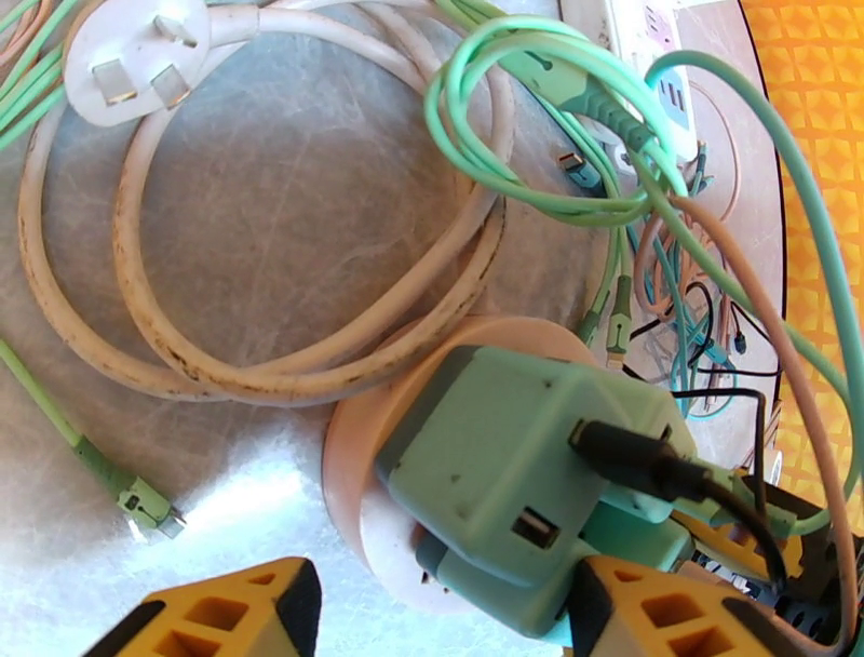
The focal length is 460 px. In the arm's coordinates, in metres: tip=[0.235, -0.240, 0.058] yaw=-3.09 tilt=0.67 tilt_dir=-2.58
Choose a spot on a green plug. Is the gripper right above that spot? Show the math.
Green plug: at (518, 477)
Going straight down, the gripper lands at: (391, 524)
Gap right in the picture ≈ 0.003 m
Gap up in the picture ≈ 0.028 m
Picture right, in the arm's axes = (cos(yaw), sin(yaw)) = (cos(-3.09), sin(-3.09)) = (-0.999, -0.052)
Picture up, in the arm's axes = (-sin(yaw), cos(yaw)) = (0.052, -0.999)
Move = gap right × picture right + gap up × picture up = 0.003 × (-0.999, -0.052) + 0.028 × (0.052, -0.999) = (-0.002, -0.028) m
New position = tip + move = (0.235, -0.240) + (-0.002, -0.028) = (0.233, -0.268) m
Distance to move = √((-0.002)² + (-0.028)²) = 0.028 m
Lined up (within 0.02 m)? 0.028 ≥ 0.02, so no
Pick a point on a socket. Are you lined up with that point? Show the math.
Socket: at (351, 487)
Going straight down, the gripper lands at: (391, 524)
Gap right in the picture ≈ -0.008 m
Gap up in the picture ≈ 0.009 m
Picture right, in the arm's axes = (cos(yaw), sin(yaw)) = (cos(-3.09), sin(-3.09)) = (-0.999, -0.052)
Picture up, in the arm's axes = (-sin(yaw), cos(yaw)) = (0.052, -0.999)
Move = gap right × picture right + gap up × picture up = -0.008 × (-0.999, -0.052) + 0.009 × (0.052, -0.999) = (0.008, -0.009) m
New position = tip + move = (0.235, -0.240) + (0.008, -0.009) = (0.243, -0.249) m
Distance to move = √(0.008² + (-0.009)²) = 0.012 m
Lined up (within 0.02 m)? 0.012 < 0.02, so yes
